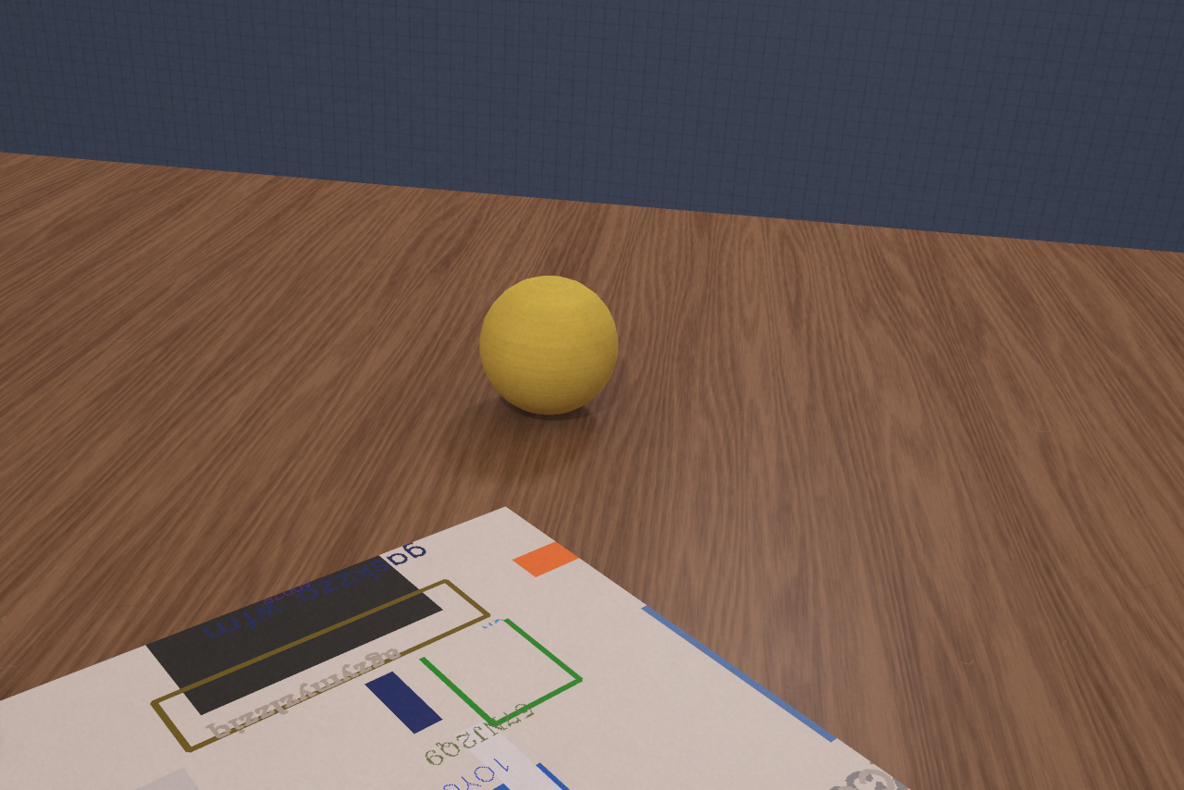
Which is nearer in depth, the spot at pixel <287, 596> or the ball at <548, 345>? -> spot at pixel <287, 596>
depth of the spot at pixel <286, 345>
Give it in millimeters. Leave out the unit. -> 396
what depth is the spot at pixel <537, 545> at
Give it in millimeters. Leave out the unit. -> 260
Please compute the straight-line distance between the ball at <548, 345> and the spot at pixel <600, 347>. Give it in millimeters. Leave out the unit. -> 17
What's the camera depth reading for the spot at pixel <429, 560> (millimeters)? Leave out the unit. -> 253
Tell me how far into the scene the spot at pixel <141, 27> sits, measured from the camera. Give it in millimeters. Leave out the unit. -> 2698
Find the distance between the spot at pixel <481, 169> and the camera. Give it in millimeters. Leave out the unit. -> 2679
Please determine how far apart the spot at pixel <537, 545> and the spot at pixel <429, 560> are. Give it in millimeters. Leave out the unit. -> 25
